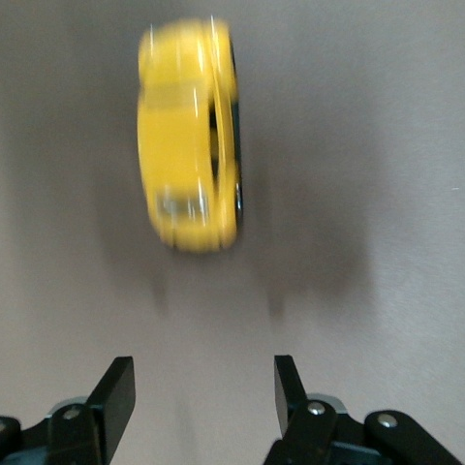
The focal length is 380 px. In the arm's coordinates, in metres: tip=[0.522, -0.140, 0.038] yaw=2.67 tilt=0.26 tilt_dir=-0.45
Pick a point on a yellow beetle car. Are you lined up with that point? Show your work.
Yellow beetle car: pixel (189, 116)
Where the gripper would land: (225, 338)
Offset right in the image ~ -0.003 m
Offset up in the image ~ 0.106 m
Image right, in the arm's axes = (cos(yaw), sin(yaw)) = (cos(2.67), sin(2.67)) = (-0.891, 0.454)
Image up, in the arm's axes = (-sin(yaw), cos(yaw)) = (-0.454, -0.891)
Move = offset right * image right + offset up * image up = -0.003 * (-0.891, 0.454) + 0.106 * (-0.454, -0.891) = (-0.045, -0.096) m
Goal = tip + move = (0.522, -0.140) + (-0.045, -0.096) = (0.477, -0.236) m
Distance to move = sqrt((-0.045)**2 + (-0.096)**2) = 0.106 m
Lined up (within 0.02 m)? 0.106 >= 0.02, so no
